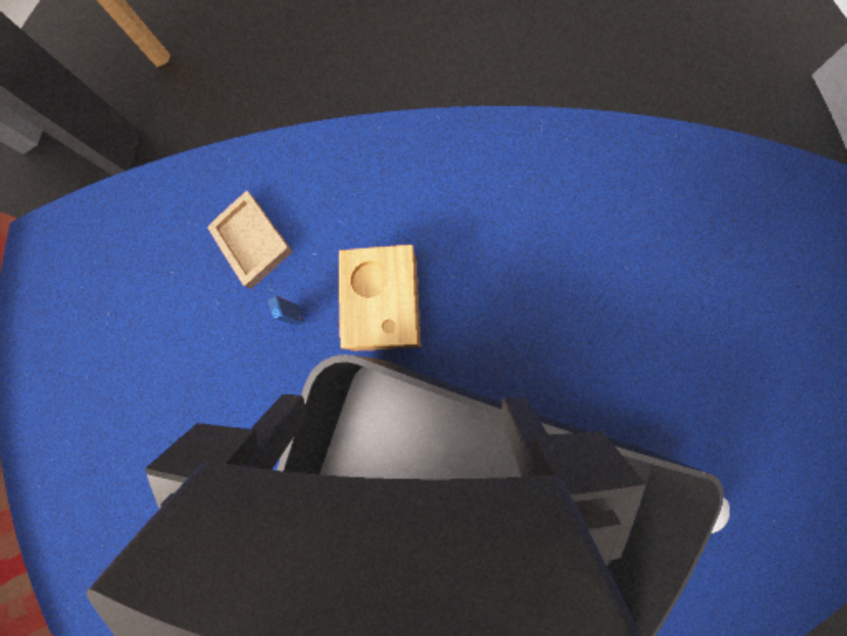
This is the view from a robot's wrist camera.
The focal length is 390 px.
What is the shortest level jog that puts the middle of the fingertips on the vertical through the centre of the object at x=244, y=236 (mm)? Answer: 204
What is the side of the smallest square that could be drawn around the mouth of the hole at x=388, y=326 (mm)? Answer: 10
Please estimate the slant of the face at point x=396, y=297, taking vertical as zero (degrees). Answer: 90
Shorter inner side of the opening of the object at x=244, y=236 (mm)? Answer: 38
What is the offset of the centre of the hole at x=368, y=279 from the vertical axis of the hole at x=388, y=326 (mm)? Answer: 37
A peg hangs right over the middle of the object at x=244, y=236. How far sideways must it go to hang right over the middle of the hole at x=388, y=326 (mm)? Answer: 161
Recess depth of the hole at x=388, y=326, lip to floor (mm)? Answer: 5
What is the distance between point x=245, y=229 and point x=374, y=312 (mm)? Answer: 162
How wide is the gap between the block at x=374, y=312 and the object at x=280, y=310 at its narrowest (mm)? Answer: 43
